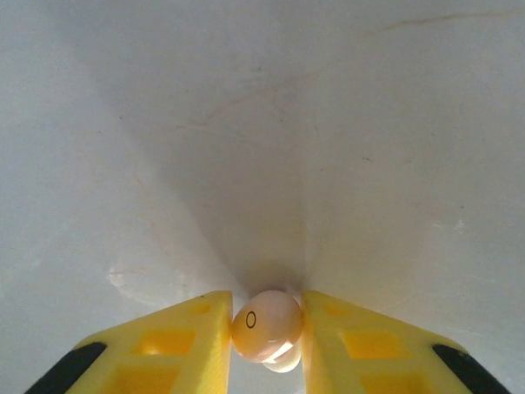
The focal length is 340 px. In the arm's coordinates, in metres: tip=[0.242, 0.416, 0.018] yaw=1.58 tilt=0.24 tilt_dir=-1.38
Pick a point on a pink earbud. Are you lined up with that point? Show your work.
Pink earbud: at (266, 325)
Going straight down, the gripper lands at: (267, 307)
Error right in the image ≈ 0.002 m
Error up in the image ≈ 0.005 m (measured parallel to the ground, though from here the point appears below the landing spot)
Image right, in the arm's axes = (cos(yaw), sin(yaw)) = (cos(1.58), sin(1.58)) = (-0.009, 1.000)
Image up, in the arm's axes = (-sin(yaw), cos(yaw)) = (-1.000, -0.009)
Move = error right · image right + error up · image up = 0.002 · (-0.009, 1.000) + 0.005 · (-1.000, -0.009) = (-0.005, 0.002) m
New position = tip + move = (0.242, 0.416) + (-0.005, 0.002) = (0.237, 0.418) m
Distance to move = √((-0.005)² + 0.002²) = 0.005 m
Lined up (within 0.02 m)? 0.005 < 0.02, so yes
